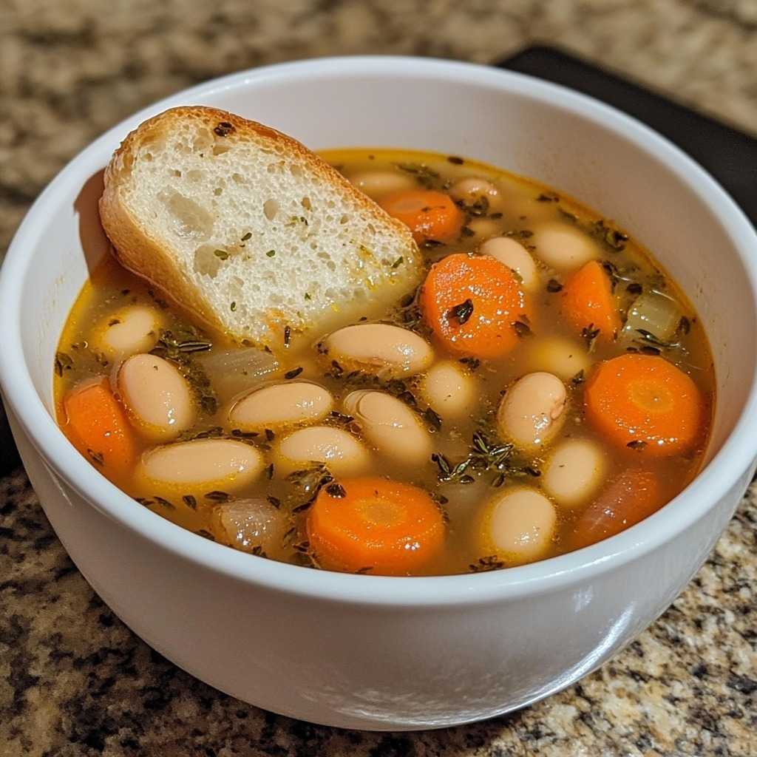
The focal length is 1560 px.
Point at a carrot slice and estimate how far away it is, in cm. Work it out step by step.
Position in the image: (374, 527)
Opposite edges: (307, 523), (443, 530)
Size in pixels = √((443 − 307)² + (530 − 523)²) = 136 px
Physical size ≈ 2.5 cm
Depth = focal length × physical size ÷ size in pixels = 1560 × 2.5 ÷ 136 = 28.7 cm
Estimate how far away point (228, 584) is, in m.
0.253
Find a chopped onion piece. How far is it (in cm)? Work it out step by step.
Position in the image: (237, 369)
Opposite edges: (206, 373), (279, 365)
Size in pixels = √((279 − 206)² + (373 − 365)²) = 73 px
Physical size ≈ 1.5 cm
Depth = focal length × physical size ÷ size in pixels = 1560 × 1.5 ÷ 73 = 32.1 cm
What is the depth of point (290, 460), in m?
0.303
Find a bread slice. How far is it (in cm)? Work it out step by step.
Position in the image: (250, 226)
Opposite edges: (106, 167), (409, 290)
Size in pixels = √((409 − 106)² + (290 − 167)²) = 327 px
Physical size ≈ 7.0 cm
Depth = focal length × physical size ÷ size in pixels = 1560 × 7.0 ÷ 327 = 33.4 cm
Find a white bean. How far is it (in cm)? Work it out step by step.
Position in the image: (200, 466)
Opposite edges: (137, 471), (264, 462)
Size in pixels = √((264 − 137)² + (471 − 462)²) = 127 px
Physical size ≈ 2.4 cm
Depth = focal length × physical size ÷ size in pixels = 1560 × 2.4 ÷ 127 = 29.5 cm
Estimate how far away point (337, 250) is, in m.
0.346
